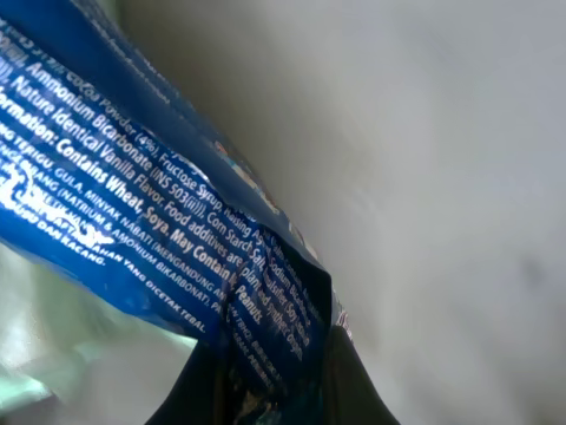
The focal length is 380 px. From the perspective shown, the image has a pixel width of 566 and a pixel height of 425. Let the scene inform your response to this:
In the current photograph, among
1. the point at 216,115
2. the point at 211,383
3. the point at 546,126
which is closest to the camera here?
the point at 211,383

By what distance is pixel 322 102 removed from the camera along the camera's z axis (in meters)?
0.128

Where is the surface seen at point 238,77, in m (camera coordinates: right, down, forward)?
(-0.014, -0.043, 0.123)

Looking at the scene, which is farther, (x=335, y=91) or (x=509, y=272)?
(x=509, y=272)

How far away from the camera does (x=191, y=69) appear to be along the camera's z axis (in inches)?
4.71

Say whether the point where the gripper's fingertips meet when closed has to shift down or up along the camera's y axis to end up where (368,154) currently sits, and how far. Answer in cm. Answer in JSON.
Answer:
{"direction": "up", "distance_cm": 5.4}

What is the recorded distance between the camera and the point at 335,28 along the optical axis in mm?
125

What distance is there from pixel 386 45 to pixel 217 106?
0.197 feet

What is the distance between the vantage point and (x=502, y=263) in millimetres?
150

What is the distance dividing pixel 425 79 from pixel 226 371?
0.115m

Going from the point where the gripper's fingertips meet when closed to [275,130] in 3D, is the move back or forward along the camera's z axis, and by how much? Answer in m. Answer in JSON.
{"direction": "forward", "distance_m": 0.032}

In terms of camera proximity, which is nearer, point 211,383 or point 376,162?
point 211,383

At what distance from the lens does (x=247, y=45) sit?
121 millimetres

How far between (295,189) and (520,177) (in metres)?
0.085

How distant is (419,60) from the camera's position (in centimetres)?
13.2

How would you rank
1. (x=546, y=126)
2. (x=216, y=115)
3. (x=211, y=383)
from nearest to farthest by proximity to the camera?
(x=211, y=383) → (x=216, y=115) → (x=546, y=126)

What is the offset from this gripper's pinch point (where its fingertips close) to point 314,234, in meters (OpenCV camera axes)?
(0.016, -0.026, 0.041)

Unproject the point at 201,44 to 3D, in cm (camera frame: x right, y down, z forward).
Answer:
(-2.6, -5.3, 11.9)

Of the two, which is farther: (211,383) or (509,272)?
(509,272)

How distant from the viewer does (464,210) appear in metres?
0.144

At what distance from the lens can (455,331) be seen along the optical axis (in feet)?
0.502

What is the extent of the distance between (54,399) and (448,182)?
6.34 inches

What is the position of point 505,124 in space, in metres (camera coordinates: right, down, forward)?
(0.080, -0.032, 0.141)

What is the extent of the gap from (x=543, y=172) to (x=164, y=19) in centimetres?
14.4

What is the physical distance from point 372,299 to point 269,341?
81 millimetres

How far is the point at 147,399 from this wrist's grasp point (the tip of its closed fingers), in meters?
0.071

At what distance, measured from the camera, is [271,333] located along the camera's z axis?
7.3cm
